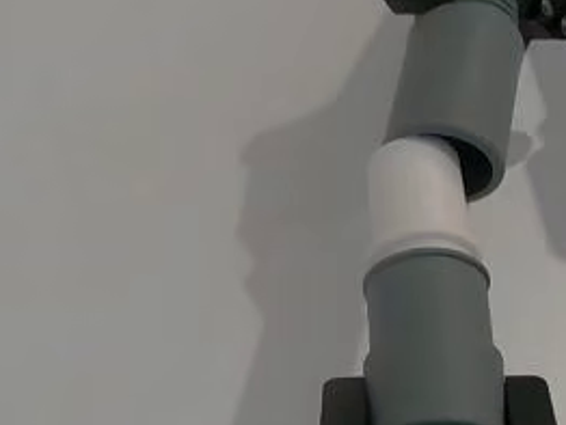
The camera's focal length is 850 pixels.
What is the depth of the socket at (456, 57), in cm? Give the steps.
Actual size ≈ 2.9 cm
Endpoints: (406, 45), (520, 73)
Size in pixels = √((520 − 406)² + (73 − 45)²) = 117 px
Depth = focal length × actual size ÷ size in pixels = 850 × 2.9 ÷ 117 = 21.1 cm
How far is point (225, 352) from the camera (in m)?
0.261
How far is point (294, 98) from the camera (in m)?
0.312
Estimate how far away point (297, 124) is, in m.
0.306
